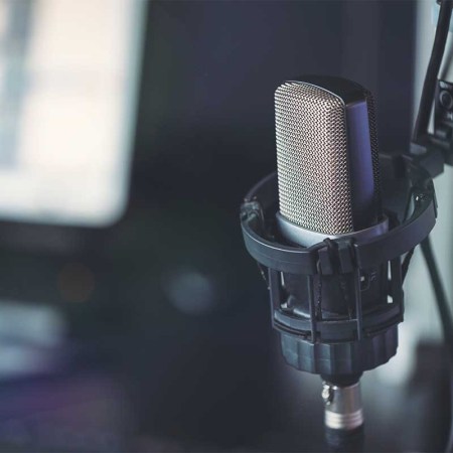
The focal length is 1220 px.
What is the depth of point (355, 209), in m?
0.610
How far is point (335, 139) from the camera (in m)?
0.591
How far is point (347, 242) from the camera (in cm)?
59.7
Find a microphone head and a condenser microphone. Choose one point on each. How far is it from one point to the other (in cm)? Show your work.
Microphone head: at (327, 156), depth ≈ 59.7 cm
Condenser microphone: at (334, 242), depth ≈ 59.8 cm
Difference across the image ≈ 4.2 cm
Depth difference = 59.8 - 59.7 = 0.1 cm
Straight-line distance = √(difference across the image² + depth difference²) = √(4.2² + 0.1²) = 4.2 cm
